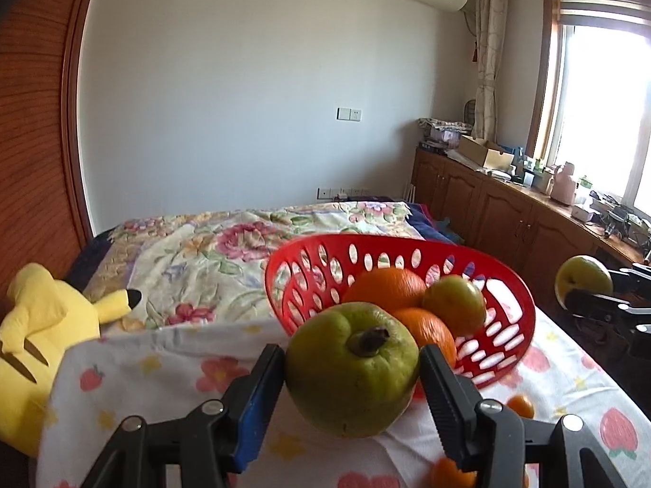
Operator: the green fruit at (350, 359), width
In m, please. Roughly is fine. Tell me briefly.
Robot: 0.05 m wide.
